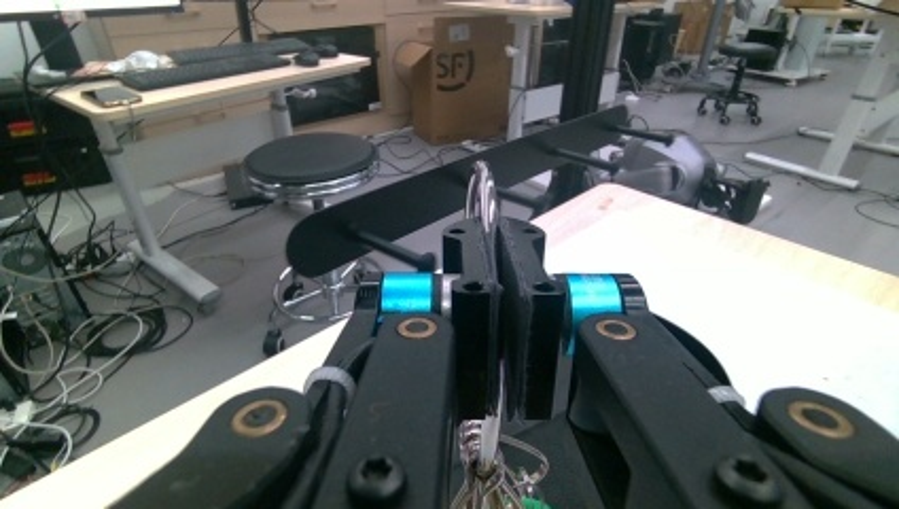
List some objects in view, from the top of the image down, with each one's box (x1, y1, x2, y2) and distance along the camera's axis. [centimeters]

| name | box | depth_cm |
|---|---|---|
| black computer tower | [619, 8, 681, 83] | 343.1 |
| cardboard box | [394, 17, 511, 144] | 244.9 |
| black computer tower | [274, 25, 382, 125] | 265.6 |
| black keyboard | [168, 38, 310, 66] | 155.0 |
| black office chair | [698, 42, 778, 125] | 290.9 |
| black computer mouse | [293, 51, 320, 68] | 139.3 |
| black keyboard | [119, 53, 290, 91] | 125.3 |
| smartphone | [83, 87, 142, 108] | 104.7 |
| black round stool | [244, 131, 377, 320] | 102.1 |
| black computer tower | [0, 191, 89, 339] | 121.0 |

